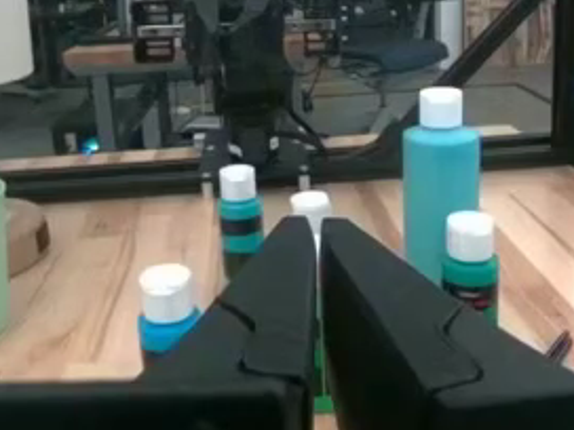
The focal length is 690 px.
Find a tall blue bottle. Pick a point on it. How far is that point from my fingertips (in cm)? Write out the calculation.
Where the fingertips would meet: at (331, 248), depth ≈ 11.0 cm
Tall blue bottle: at (439, 142), depth ≈ 43.5 cm
Forward = object depth - fingertip depth = 43.5 - 11.0 = 32.5 cm
Right of the fingertips ≈ 9.9 cm
Down from the fingertips ≈ -1.1 cm
Straight-line distance = √(forward² + right² + down²) = √(32.5² + 9.9² + (-1.1)²) = 34.0 cm
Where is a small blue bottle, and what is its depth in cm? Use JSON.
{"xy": [167, 319], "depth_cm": 35.0}
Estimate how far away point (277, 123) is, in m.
0.776
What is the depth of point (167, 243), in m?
0.642
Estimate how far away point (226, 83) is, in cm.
72.6
